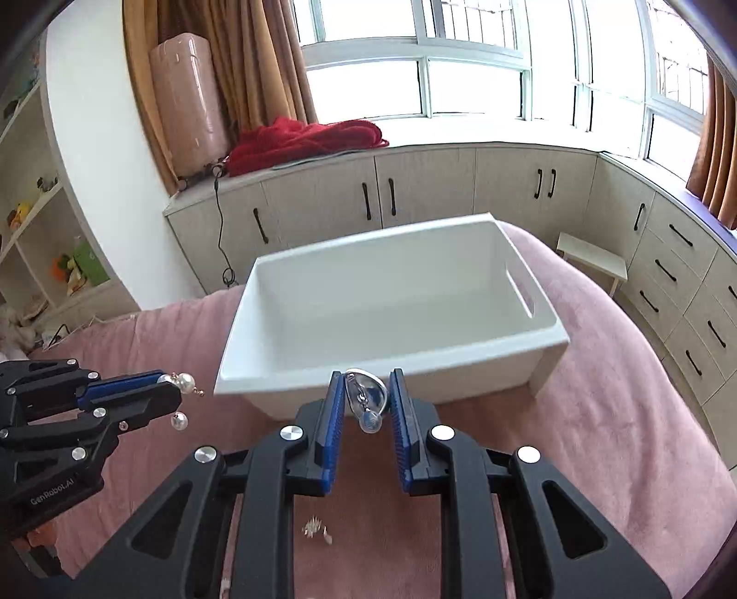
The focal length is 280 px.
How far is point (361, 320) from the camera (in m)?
0.36
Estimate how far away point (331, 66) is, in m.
0.97
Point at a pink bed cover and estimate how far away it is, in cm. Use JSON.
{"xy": [599, 368], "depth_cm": 22.8}
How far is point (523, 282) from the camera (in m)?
0.24
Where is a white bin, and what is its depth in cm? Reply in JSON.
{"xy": [392, 300], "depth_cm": 36.3}
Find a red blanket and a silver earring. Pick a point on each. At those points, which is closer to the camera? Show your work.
Red blanket: pixel (303, 138), depth ≈ 76.1 cm
Silver earring: pixel (365, 398), depth ≈ 12.0 cm
Depths: 12.0 < 76.1
Closer to the camera: silver earring
